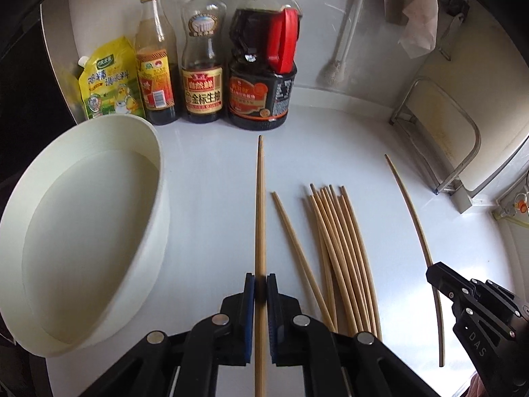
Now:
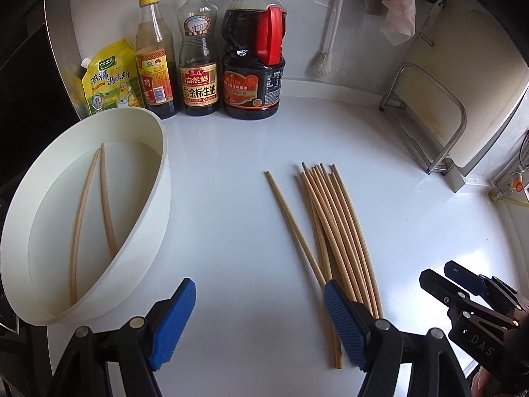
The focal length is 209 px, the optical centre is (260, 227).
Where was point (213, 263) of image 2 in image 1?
[214, 294]
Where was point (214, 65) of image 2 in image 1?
[219, 70]
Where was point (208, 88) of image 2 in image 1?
[212, 94]
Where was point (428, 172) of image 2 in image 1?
[436, 192]
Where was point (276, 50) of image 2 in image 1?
[289, 57]
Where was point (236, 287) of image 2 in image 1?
hidden
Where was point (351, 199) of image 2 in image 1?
[358, 225]
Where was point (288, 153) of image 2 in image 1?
[296, 171]
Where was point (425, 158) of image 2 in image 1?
[434, 178]
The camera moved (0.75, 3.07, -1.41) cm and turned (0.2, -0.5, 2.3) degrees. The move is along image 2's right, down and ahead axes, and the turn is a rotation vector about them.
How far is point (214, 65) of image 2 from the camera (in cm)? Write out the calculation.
Match in image 1: (219, 70)
Lens distortion: too large to triangulate
Depth by eye ≈ 24.5 cm
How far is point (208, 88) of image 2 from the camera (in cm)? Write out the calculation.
Match in image 1: (212, 94)
Lens distortion: too large to triangulate
Depth by eye ≈ 27.4 cm
